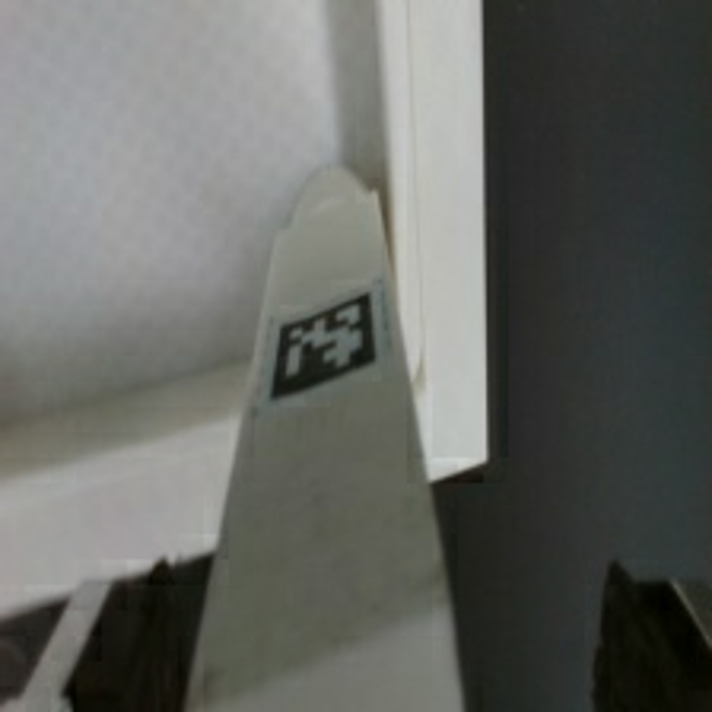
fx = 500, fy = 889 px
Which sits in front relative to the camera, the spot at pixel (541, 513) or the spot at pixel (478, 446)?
The spot at pixel (478, 446)
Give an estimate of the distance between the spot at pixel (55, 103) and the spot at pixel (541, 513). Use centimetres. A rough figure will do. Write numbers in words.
Twenty centimetres
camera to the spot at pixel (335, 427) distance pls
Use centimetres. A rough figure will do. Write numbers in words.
Nine centimetres
